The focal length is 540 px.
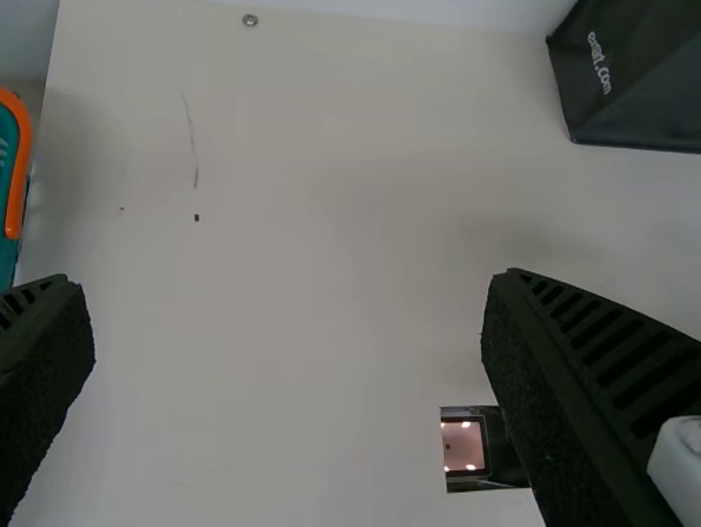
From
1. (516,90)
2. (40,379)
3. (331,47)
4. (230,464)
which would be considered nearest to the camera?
(40,379)

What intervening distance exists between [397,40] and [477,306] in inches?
10.87

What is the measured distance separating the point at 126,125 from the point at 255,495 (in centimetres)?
30.7

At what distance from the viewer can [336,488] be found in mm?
386

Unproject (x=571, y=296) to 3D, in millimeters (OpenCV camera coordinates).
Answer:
(40, 6, 100)

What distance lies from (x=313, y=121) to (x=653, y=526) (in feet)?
1.48

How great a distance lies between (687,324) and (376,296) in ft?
0.96

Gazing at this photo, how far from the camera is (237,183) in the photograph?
1.453 feet

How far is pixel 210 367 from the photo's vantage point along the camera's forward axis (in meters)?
0.39

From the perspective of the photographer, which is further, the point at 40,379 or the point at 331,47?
the point at 331,47

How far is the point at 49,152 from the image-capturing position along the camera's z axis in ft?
1.36

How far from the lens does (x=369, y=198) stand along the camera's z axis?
0.47 meters

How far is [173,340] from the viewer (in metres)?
0.39

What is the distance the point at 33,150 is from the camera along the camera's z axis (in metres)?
0.41

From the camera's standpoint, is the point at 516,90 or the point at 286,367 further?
the point at 516,90

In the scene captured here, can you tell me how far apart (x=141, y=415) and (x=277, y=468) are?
0.10 metres

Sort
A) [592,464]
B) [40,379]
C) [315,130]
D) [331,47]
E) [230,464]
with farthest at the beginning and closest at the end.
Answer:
[331,47] > [315,130] > [230,464] > [40,379] > [592,464]

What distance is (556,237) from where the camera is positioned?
1.642 feet

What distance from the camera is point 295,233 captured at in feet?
1.45

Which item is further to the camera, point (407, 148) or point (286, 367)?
point (407, 148)

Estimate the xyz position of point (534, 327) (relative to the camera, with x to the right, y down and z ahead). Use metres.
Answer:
(0.032, 0.011, 0.096)

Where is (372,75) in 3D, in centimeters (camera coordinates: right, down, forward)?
(2.1, -18.1, 51.2)

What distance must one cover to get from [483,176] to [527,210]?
51 mm
